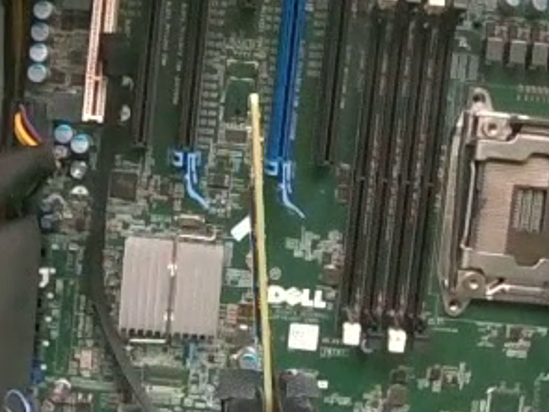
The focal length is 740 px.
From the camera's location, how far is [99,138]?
30.7cm

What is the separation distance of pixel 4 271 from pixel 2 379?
0.130ft

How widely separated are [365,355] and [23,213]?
0.540ft

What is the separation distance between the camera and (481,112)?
0.33 meters

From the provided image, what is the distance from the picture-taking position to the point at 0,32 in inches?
11.70

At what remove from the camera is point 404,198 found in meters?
0.33

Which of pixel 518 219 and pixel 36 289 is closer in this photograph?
pixel 36 289

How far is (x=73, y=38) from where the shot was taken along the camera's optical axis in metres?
0.31

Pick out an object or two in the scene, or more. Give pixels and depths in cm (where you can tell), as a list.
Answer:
- silver heatsink (174, 286): 32.3 cm
- ram (265, 256)
- processor socket (531, 207): 33.9 cm

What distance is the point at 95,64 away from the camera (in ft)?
0.99

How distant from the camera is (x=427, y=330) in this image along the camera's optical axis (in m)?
0.33

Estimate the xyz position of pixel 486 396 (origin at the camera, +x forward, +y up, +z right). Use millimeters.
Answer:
(350, -86, 97)

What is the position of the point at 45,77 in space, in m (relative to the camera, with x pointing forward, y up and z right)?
(0.311, 0.056, -0.100)

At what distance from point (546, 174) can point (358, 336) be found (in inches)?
4.40

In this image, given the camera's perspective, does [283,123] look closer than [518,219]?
Yes

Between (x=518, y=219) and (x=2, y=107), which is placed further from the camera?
(x=518, y=219)

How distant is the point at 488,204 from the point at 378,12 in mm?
99

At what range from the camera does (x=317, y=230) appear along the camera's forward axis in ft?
1.09
